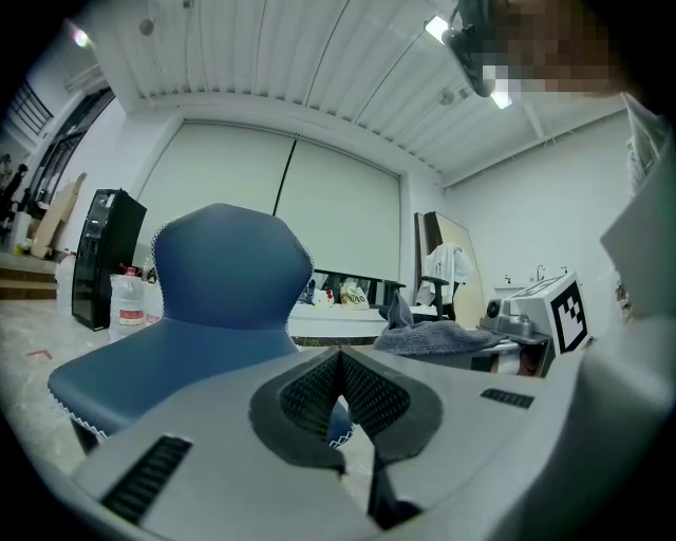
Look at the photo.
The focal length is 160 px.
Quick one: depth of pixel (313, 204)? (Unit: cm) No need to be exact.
roughly 184 cm
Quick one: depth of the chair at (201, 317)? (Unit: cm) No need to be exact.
roughly 35 cm
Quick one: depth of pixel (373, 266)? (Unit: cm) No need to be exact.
roughly 205 cm
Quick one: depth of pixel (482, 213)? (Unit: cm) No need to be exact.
roughly 197 cm
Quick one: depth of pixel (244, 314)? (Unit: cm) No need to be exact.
roughly 41 cm
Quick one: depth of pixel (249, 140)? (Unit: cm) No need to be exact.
roughly 159 cm
